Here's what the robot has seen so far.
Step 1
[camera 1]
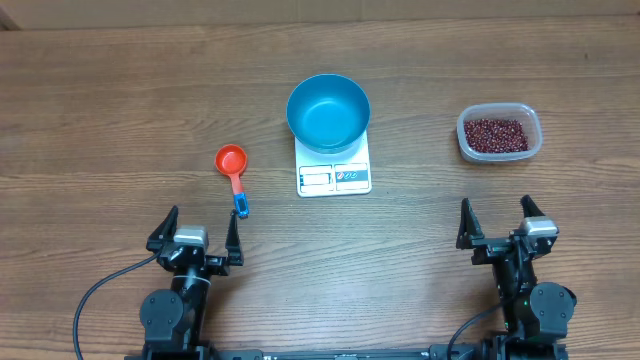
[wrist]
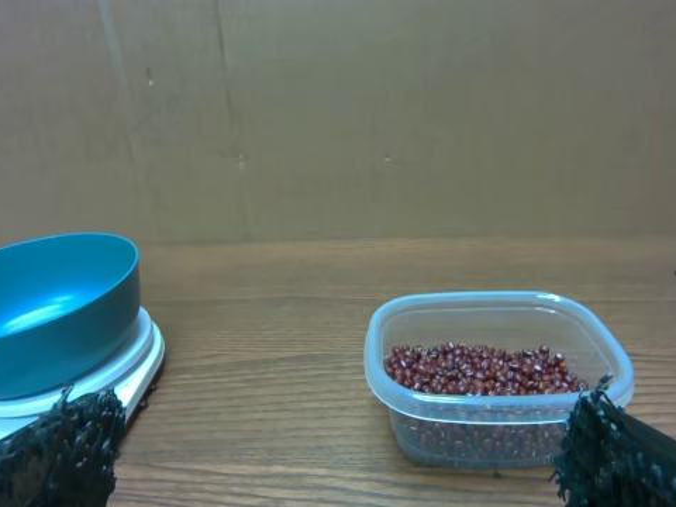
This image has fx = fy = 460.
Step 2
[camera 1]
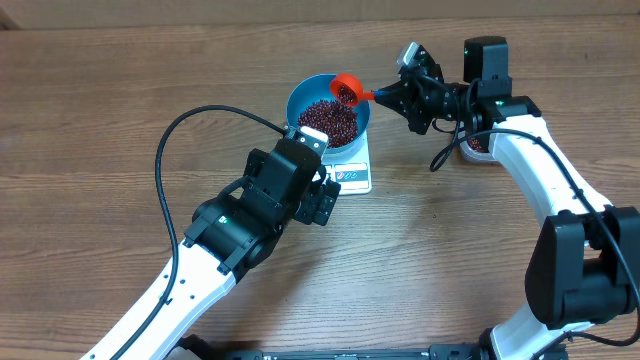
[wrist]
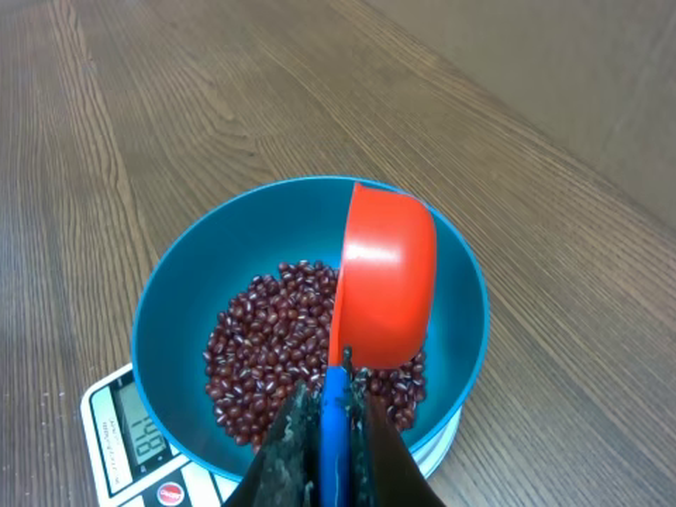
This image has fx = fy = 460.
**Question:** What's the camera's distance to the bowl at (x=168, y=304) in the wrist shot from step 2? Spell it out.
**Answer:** Twenty-four centimetres.

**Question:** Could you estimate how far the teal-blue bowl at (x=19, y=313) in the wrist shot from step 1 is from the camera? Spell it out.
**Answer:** Forty-one centimetres.

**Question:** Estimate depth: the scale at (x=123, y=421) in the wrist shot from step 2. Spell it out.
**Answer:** Twenty-eight centimetres.

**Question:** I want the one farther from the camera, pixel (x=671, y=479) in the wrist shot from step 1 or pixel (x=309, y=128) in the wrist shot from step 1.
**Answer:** Pixel (x=309, y=128) in the wrist shot from step 1.

